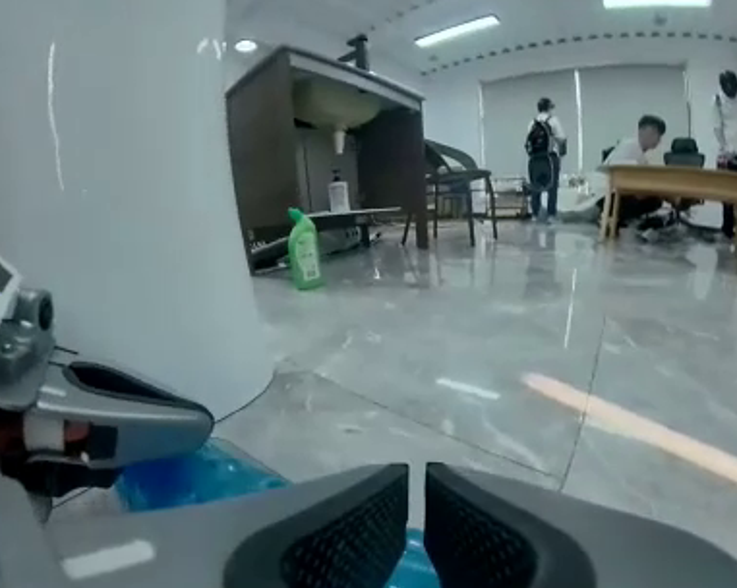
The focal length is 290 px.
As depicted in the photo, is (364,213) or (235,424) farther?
(364,213)

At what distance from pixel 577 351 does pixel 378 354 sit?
0.959 ft

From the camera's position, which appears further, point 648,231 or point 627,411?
point 648,231

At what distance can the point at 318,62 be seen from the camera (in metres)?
0.896

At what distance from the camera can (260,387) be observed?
14.13 inches

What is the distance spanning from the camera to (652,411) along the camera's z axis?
0.657ft

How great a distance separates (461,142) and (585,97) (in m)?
2.223

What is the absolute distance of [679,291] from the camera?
1.665 feet

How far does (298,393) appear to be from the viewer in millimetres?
351

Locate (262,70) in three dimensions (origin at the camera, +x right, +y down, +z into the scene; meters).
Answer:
(-0.380, -0.753, 0.876)

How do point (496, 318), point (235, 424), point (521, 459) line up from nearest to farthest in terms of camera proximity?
point (521, 459) < point (235, 424) < point (496, 318)

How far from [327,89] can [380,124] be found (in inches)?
19.99

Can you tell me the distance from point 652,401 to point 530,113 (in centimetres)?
537.5

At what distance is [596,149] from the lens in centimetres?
340.9

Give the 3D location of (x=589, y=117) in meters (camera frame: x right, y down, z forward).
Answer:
(3.194, -2.822, 3.372)

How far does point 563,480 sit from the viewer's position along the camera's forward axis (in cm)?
16.6

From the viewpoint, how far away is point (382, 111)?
1.388 meters
